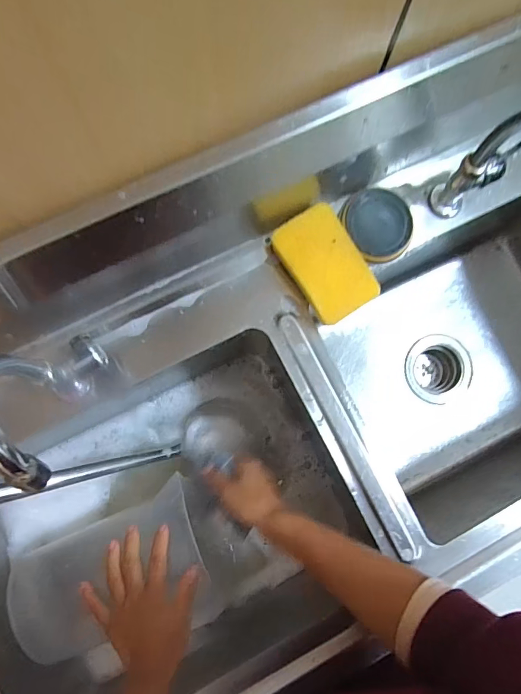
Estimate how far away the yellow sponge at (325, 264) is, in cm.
44.6
